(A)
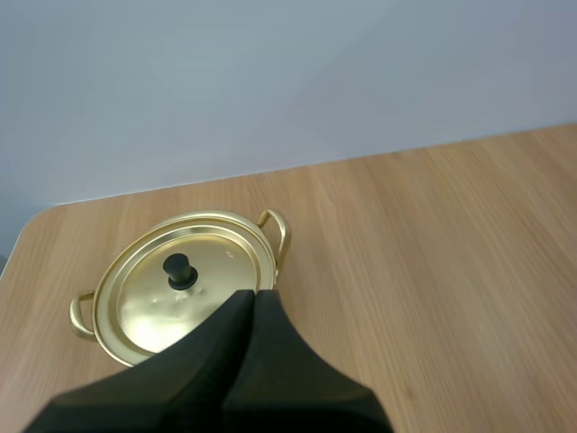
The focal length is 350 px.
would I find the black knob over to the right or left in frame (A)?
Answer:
Left.
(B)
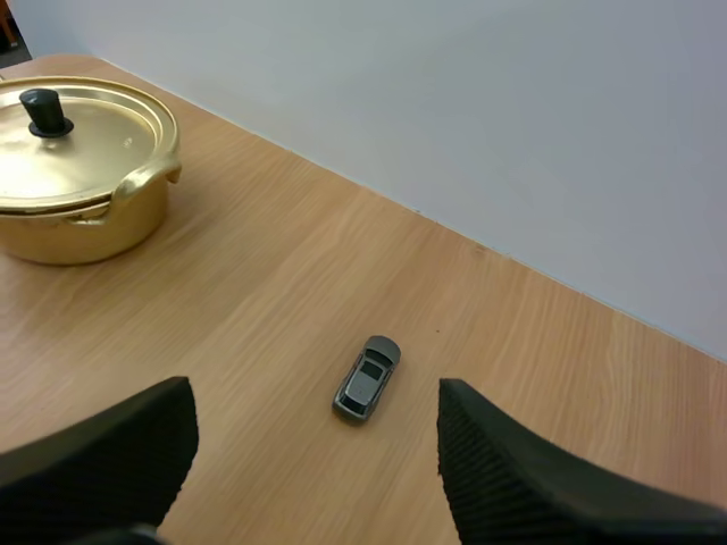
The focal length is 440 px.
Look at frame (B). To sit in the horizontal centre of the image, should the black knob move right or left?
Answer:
Right.
